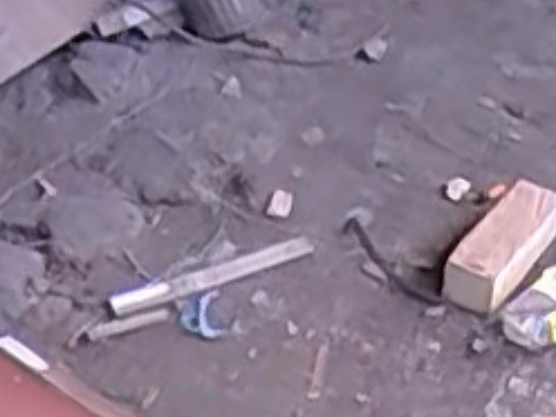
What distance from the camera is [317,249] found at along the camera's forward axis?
3.587ft

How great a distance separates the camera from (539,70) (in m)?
1.40

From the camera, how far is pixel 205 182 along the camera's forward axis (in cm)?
117.1

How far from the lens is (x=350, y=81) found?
52.71 inches

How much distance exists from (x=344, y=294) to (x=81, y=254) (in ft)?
0.76

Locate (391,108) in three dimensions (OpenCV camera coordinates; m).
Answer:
(0.116, -0.101, 1.274)

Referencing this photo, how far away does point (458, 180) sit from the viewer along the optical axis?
1.16 m

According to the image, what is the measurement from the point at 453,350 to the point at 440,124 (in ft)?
1.12

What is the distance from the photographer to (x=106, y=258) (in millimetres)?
1092

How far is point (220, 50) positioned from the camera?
1.38 metres

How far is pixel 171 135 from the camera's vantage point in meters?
1.23

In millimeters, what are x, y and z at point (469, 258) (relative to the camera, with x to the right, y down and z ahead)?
(157, 41, 1013)

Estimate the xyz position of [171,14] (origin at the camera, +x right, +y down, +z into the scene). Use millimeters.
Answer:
(-116, -213, 1412)

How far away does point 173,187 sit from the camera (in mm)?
1170
